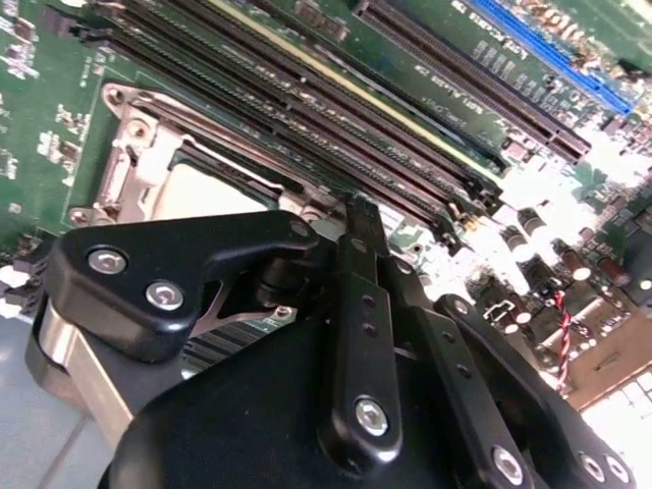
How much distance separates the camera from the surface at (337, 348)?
7.5 cm

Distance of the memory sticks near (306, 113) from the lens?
13.7 cm

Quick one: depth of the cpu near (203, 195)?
14.8 cm

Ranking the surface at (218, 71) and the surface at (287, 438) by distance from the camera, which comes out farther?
The surface at (218, 71)

